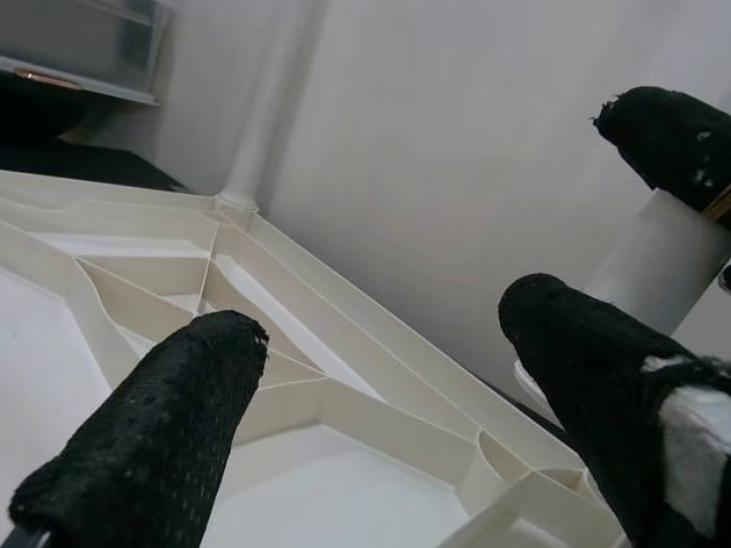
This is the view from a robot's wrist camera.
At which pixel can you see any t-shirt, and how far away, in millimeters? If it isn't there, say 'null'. null
